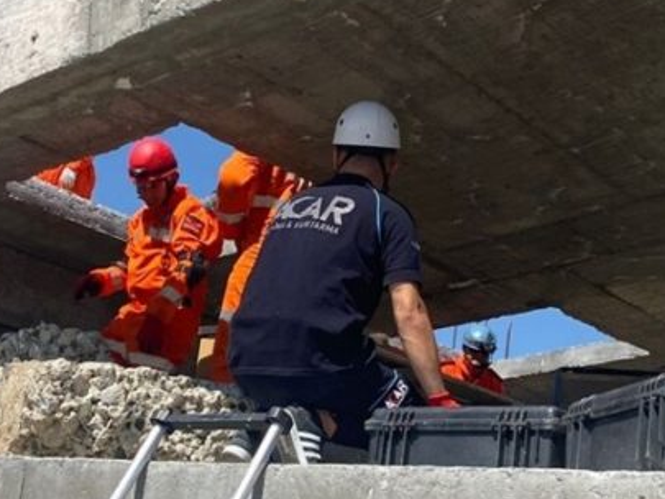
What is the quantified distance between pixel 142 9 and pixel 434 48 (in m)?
1.10

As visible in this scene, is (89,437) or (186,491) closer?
(186,491)

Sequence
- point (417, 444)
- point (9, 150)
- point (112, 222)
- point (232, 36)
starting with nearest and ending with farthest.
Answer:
point (417, 444) → point (232, 36) → point (9, 150) → point (112, 222)

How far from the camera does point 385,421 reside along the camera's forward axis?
3.64 m

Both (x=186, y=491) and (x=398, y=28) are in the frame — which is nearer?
(x=186, y=491)

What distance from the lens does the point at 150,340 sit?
653cm

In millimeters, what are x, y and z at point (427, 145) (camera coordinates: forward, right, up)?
(5754, 426, 462)

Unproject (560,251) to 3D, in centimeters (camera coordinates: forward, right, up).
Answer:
(687, 123, -1)

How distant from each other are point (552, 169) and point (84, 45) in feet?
7.43

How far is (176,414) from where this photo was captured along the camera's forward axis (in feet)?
12.3

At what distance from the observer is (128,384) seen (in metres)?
4.87

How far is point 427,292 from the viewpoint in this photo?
758 cm

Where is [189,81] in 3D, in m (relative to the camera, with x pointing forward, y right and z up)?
(5.19, -0.56, 0.67)

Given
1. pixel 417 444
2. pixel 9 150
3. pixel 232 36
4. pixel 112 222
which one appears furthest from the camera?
pixel 112 222

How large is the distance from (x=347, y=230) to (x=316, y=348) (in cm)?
40

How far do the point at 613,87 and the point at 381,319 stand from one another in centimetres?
335

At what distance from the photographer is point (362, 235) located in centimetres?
422

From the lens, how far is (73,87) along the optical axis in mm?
4963

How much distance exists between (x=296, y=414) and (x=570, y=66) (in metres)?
2.11

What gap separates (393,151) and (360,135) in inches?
5.5

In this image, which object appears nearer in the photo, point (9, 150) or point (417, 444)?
point (417, 444)

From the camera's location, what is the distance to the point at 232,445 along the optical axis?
397 centimetres

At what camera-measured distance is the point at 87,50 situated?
4.77 meters
